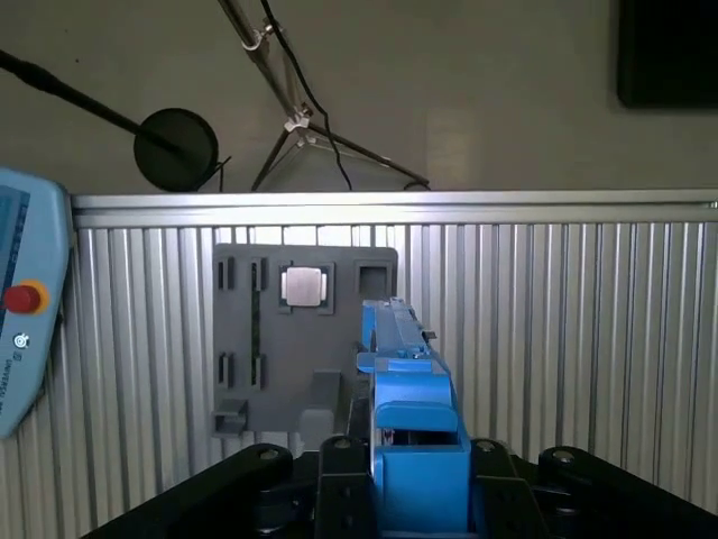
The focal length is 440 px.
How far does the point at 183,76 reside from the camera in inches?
49.66

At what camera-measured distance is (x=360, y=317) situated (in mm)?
497

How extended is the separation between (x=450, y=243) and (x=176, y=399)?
0.365m

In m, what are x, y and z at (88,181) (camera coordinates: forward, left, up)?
(1.295, 0.813, 0.270)

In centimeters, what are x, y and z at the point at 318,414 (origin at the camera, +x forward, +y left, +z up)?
(36.9, 3.6, -12.0)

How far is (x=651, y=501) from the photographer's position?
0.276 feet

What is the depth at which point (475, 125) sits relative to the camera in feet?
4.212

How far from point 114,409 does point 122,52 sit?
1.161 m

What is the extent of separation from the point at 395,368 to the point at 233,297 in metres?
0.410

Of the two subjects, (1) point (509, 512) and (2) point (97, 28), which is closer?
(1) point (509, 512)

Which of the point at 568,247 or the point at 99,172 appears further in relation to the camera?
the point at 99,172

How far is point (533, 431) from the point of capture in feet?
1.702

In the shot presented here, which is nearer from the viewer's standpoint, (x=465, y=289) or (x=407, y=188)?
(x=465, y=289)

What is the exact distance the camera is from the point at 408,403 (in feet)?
0.328

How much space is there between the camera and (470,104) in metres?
1.279

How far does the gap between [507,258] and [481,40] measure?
1.023 m

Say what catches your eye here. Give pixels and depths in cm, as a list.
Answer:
- slatted table (560, 338): 51.2 cm
- disk (408, 393): 10.3 cm
- grey fixture tray (241, 338): 49.5 cm
- small silver chip (309, 288): 48.1 cm

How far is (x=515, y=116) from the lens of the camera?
1286 millimetres
